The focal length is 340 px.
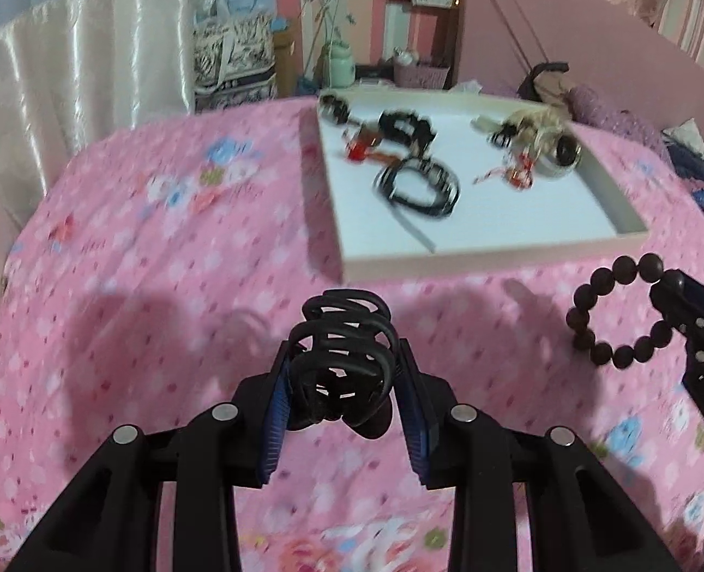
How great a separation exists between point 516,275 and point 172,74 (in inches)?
25.49

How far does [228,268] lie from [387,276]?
0.389ft

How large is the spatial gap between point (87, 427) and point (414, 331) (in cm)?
24.0

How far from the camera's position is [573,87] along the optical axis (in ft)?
2.756

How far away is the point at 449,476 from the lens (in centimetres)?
6.5

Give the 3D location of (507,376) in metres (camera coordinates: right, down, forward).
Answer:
(0.108, 0.063, 0.209)

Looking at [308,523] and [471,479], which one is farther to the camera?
[308,523]

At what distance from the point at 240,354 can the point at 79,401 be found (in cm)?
12.9

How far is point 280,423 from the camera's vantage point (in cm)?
8.6

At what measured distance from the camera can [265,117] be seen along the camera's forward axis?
1.138ft

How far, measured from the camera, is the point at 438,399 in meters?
0.084

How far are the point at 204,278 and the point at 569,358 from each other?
285 millimetres

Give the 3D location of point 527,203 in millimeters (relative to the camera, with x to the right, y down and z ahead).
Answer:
(178, -82, 300)

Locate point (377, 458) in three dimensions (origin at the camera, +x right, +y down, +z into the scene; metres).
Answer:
(0.016, 0.102, 0.180)

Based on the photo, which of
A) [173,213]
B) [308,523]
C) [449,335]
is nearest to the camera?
[308,523]

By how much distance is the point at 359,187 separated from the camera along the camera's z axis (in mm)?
296

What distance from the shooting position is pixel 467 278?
0.252 meters

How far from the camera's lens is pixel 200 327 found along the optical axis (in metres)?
0.216

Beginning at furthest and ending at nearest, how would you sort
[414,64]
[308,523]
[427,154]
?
[414,64], [427,154], [308,523]

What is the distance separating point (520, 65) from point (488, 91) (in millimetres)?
202

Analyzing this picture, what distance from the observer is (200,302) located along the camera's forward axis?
0.742 feet

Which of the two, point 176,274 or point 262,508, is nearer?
point 262,508

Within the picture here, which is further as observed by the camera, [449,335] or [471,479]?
[449,335]
